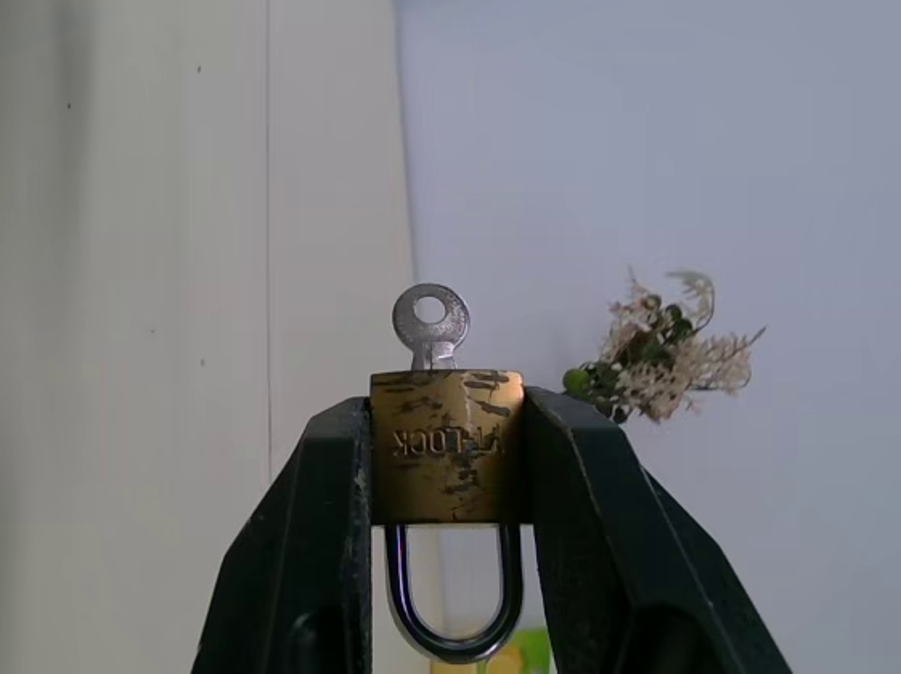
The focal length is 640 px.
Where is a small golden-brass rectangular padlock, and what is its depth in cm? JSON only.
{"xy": [445, 424], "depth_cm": 9.4}
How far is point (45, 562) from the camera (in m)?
0.176
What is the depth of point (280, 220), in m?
0.382
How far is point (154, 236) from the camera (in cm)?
25.3
